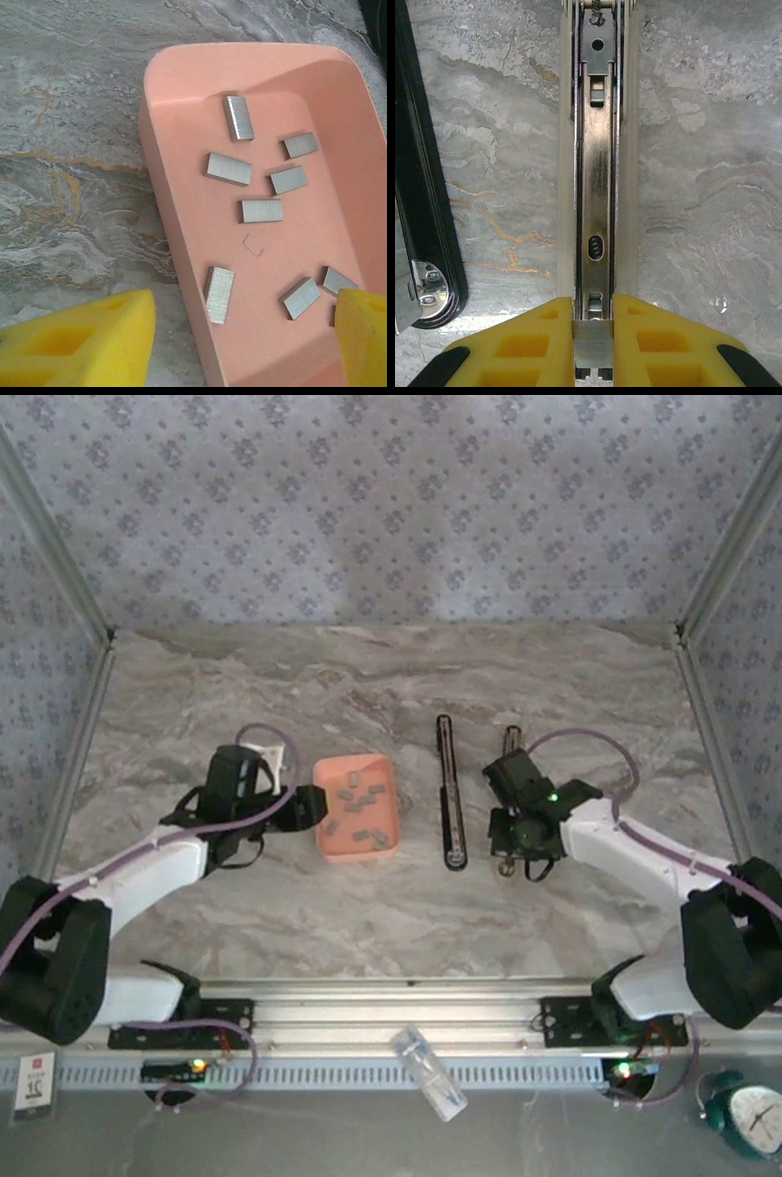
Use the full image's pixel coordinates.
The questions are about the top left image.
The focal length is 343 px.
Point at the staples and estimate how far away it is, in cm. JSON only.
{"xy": [262, 210], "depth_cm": 19.0}
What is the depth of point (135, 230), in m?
0.162
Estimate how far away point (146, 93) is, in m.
0.132
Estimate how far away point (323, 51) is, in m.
0.190
